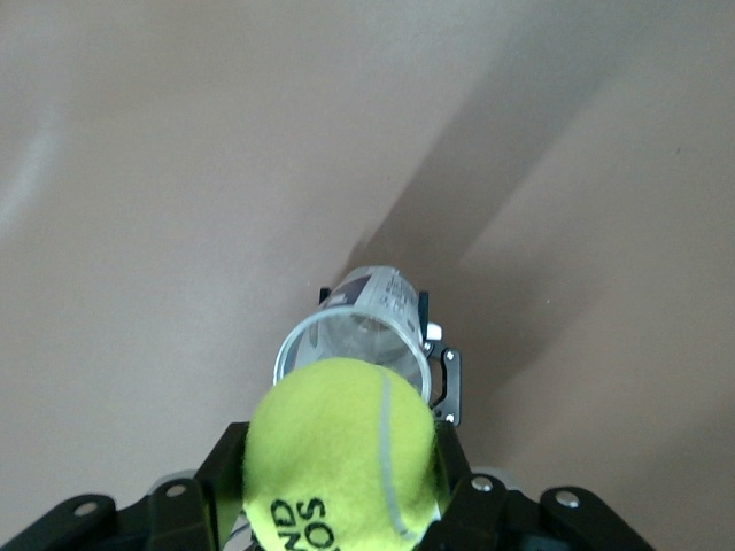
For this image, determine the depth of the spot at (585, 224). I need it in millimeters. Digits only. 383
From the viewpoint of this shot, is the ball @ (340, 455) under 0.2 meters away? Yes
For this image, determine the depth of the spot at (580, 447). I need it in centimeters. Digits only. 47.4
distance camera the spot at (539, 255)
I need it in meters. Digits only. 0.396
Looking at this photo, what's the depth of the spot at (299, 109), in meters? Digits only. 0.364
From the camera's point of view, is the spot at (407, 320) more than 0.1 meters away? Yes
